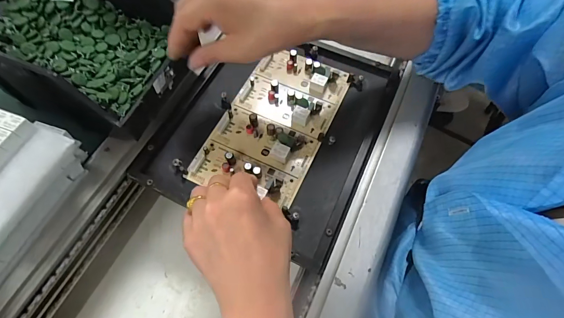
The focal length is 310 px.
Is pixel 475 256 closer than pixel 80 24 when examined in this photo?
Yes

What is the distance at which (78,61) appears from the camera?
1.149 ft

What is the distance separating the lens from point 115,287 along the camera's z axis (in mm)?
400

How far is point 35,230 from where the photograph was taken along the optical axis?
0.317 meters

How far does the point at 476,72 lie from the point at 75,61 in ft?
1.404

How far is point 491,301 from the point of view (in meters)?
0.198

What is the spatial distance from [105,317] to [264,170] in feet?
0.886

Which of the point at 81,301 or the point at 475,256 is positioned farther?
the point at 81,301

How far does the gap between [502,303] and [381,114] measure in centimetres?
25.1

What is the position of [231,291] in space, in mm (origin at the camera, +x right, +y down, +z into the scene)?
(-37, 97, 231)

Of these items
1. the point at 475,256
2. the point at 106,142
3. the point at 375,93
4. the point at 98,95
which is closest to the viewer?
the point at 475,256

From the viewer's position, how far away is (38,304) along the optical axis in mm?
306

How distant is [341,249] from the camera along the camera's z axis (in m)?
0.318

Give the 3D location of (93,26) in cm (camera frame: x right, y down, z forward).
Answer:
(-22.7, -16.0, 37.3)

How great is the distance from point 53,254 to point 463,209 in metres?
0.381

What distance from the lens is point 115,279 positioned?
1.323 feet

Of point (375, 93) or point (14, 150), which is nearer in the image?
point (14, 150)

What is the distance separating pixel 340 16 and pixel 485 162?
0.571 feet

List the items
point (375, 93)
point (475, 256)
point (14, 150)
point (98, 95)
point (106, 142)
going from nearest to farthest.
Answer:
1. point (475, 256)
2. point (14, 150)
3. point (98, 95)
4. point (106, 142)
5. point (375, 93)

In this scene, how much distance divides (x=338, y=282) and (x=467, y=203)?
0.135 m

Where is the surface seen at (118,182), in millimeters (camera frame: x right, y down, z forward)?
(-183, 26, 348)

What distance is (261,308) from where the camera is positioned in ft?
0.728

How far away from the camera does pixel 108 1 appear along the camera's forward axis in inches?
14.72
